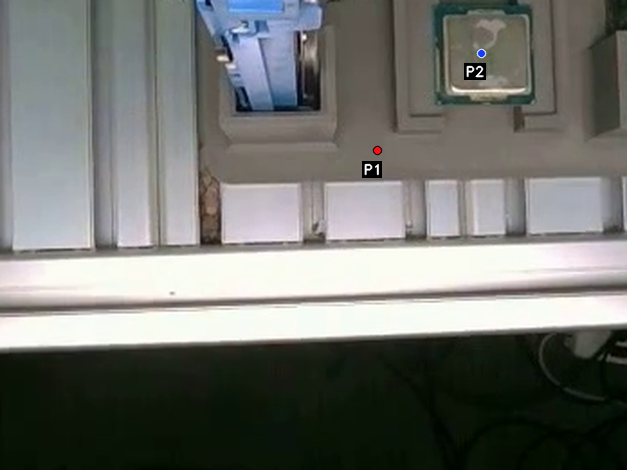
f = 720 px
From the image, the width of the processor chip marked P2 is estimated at 0.036 meters.
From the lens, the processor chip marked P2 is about 0.261 meters away.
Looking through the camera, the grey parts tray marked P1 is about 0.270 meters away.
